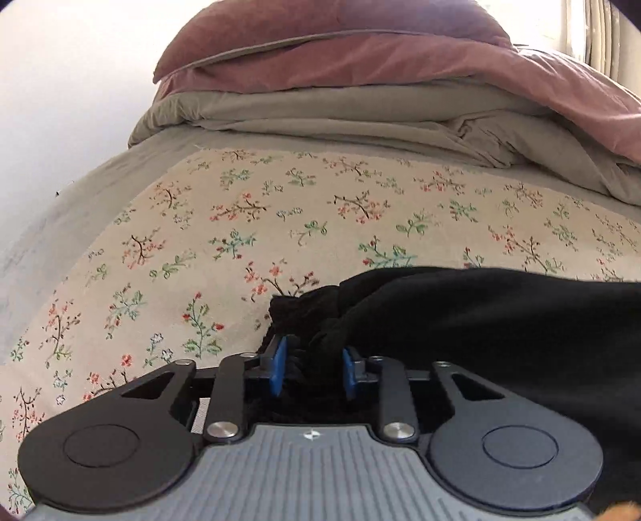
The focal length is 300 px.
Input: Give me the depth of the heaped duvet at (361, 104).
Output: Looks like 37.6 cm.
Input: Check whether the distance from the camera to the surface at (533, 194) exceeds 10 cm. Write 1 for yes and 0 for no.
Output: 1
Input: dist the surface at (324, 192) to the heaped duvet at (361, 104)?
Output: ~18.9 cm
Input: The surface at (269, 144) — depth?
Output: The depth is 41.5 cm.
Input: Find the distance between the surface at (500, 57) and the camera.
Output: Maybe 26.4 cm.
